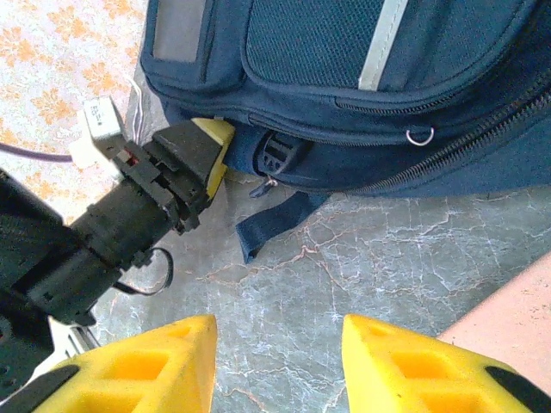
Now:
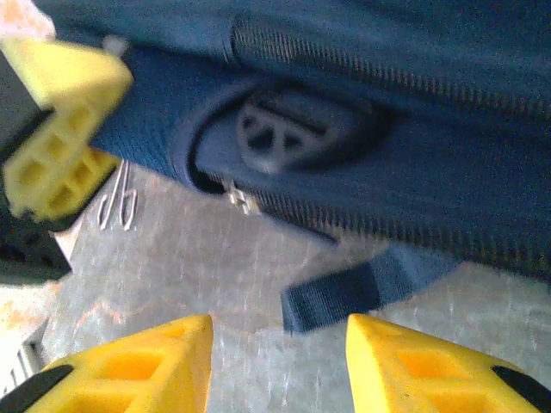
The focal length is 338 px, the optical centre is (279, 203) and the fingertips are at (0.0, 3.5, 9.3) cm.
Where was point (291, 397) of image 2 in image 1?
[266, 320]
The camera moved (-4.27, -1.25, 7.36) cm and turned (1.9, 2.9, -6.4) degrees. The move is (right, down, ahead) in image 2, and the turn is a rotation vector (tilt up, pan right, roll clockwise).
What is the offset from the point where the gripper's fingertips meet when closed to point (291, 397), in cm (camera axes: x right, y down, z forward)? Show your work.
Same point in image 1: (266, 320)
Lens distortion: small
With the camera's turn undone = (266, 320) rotated by (-1.9, -2.9, 6.4) degrees = (235, 330)
Disparity in y = 330 − 397 = -67 px
Pixels from centre = 330 − 203 = 127 px
Depth = (focal length × move down − pixels from centre × move ahead) ÷ disparity = (338 × (-1.25) − 127 × 7.36) ÷ (-67) = (-422.5 − 934.72) ÷ (-67) = -1357.22 ÷ (-67) = 20.3 cm
Right of the camera ≈ 0.8 cm
Down from the camera ≈ 11.8 cm
From the fingertips = (right, down, depth) − fingertips = (0.8, 11.8, 20.3) − (0.0, 3.5, 9.3) = (0.8, 8.3, 11.0) cm
Between the fingers? no
